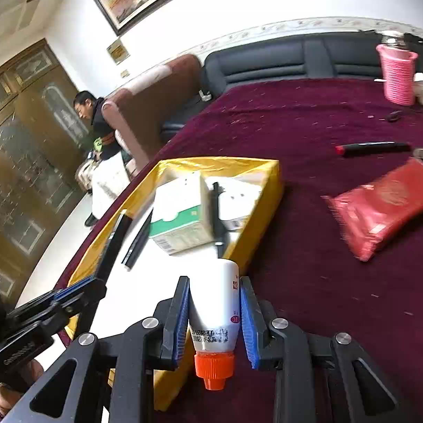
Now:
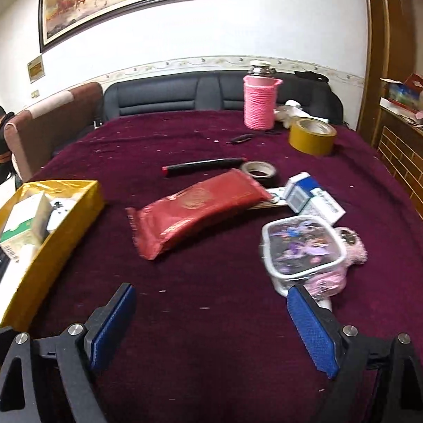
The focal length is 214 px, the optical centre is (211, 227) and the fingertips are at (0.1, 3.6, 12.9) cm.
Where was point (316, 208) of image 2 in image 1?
out of view
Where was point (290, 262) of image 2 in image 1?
out of view
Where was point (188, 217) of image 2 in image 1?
[394, 214]
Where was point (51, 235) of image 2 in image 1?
[242, 229]
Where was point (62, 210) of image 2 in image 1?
[235, 194]
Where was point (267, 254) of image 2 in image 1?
out of view
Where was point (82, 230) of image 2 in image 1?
[267, 220]
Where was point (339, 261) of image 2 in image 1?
out of view
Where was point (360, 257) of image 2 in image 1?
out of view
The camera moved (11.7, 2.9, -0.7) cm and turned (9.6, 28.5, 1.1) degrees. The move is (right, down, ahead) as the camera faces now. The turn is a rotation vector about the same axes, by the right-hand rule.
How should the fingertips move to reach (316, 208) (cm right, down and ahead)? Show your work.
Match in image 1: out of view, so can't triangulate
Depth ≈ 22.4 cm
Right of the camera ≈ 12.0 cm
Down from the camera ≈ -2.1 cm
From the fingertips = (right, down, depth) - fingertips = (12.0, -2.1, 22.4) - (0.1, 3.6, 12.9) = (11.9, -5.7, 9.5) cm
Between the fingers? no
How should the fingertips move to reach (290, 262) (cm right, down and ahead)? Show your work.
Match in image 1: out of view, so can't triangulate
Depth ≈ 16.4 cm
Right of the camera ≈ 6.4 cm
Down from the camera ≈ 2.9 cm
From the fingertips = (right, down, depth) - fingertips = (6.4, 2.9, 16.4) - (0.1, 3.6, 12.9) = (6.3, -0.7, 3.5) cm
Between the fingers? no
